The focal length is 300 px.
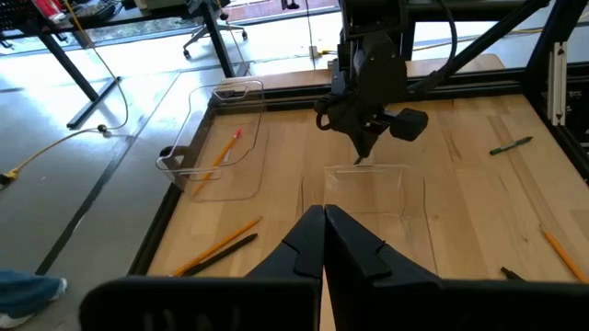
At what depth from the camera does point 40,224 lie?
1971 mm

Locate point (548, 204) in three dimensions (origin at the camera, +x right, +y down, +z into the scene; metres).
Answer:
(0.393, 0.055, 0.460)

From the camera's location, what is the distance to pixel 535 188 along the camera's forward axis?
0.482 metres

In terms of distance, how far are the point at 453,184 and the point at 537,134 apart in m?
0.211

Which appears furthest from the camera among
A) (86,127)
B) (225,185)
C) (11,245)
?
(86,127)

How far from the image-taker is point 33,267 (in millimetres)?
1743

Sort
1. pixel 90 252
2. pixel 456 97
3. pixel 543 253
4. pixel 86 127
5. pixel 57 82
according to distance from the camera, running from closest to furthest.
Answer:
pixel 543 253 < pixel 456 97 < pixel 90 252 < pixel 86 127 < pixel 57 82

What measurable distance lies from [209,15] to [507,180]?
6.789 feet

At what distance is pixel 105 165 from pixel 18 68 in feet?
10.049

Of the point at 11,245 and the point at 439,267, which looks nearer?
the point at 439,267

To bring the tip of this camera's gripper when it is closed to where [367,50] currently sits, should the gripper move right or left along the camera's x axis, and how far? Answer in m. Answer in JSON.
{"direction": "right", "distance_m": 0.074}

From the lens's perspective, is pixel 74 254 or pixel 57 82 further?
pixel 57 82

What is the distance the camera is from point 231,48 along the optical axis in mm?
3096

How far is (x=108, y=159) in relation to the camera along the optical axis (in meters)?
2.338

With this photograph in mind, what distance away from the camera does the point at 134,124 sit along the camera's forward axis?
2.612m

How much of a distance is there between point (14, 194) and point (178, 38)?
244.9cm

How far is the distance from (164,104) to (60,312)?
5.959 feet

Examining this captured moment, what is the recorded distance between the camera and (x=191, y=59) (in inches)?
129.75

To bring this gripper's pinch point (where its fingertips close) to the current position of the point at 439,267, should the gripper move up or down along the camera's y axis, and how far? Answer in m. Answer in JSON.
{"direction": "down", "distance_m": 0.121}

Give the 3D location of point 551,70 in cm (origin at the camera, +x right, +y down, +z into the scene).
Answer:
(48.9, -19.0, 56.6)

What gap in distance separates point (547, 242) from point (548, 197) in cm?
8.7

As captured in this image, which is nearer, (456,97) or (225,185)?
(225,185)

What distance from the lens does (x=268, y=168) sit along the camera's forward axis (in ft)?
2.027

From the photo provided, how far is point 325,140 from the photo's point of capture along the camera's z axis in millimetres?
648

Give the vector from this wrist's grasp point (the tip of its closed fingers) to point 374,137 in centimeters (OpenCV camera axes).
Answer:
(12.1, -7.3, 39.8)

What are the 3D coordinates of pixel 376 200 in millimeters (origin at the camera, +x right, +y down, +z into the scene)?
(139, 55, 519)

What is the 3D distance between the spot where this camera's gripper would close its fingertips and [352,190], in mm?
443
